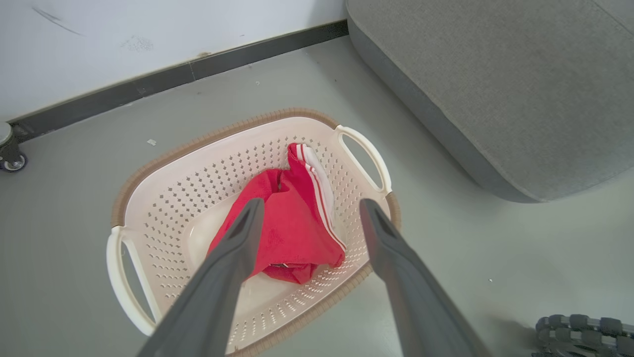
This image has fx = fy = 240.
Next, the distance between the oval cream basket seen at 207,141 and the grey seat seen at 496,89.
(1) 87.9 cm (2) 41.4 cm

(2)

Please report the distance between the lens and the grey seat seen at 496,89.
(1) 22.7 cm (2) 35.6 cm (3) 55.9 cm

(2)

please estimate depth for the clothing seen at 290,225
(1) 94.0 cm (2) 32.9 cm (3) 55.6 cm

(2)

